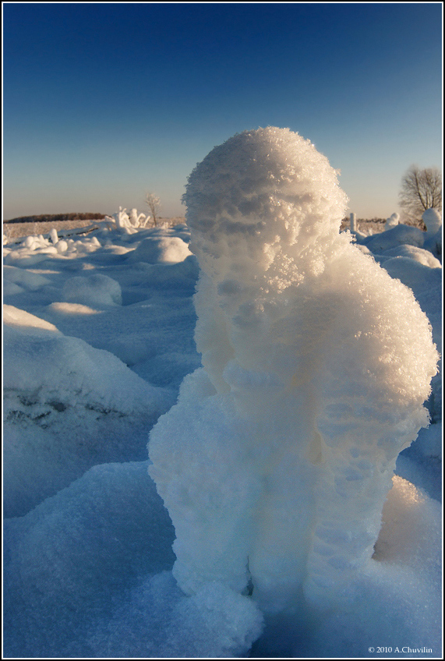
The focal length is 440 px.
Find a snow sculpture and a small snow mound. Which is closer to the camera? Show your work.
Snow sculpture: pixel (285, 381), depth ≈ 42.7 cm
Small snow mound: pixel (160, 250), depth ≈ 320.7 cm
Compare the depths: 42.7 < 320.7
Closer: snow sculpture
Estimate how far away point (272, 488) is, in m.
0.449
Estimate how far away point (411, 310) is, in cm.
42.2
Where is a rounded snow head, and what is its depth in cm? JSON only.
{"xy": [262, 198], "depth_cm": 38.2}
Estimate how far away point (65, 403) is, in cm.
99.8
